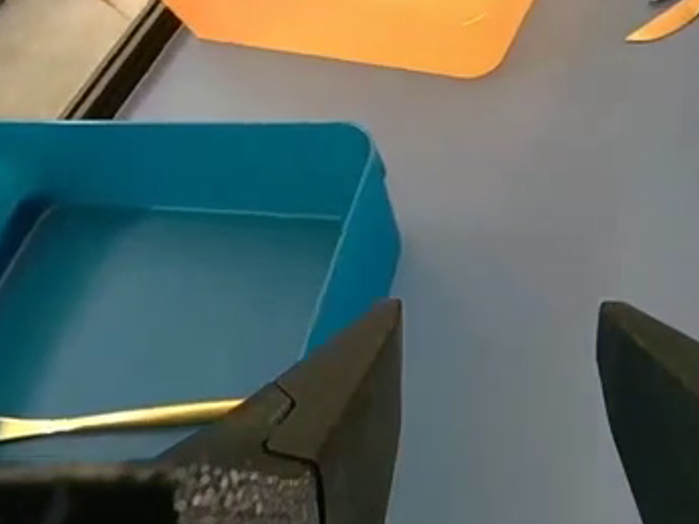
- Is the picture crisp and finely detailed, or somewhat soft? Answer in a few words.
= Somewhat soft
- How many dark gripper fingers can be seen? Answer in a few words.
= Two fingers
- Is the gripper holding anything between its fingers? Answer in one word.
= No
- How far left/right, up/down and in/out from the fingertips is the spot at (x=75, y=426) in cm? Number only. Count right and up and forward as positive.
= -18.3, -14.2, 15.4
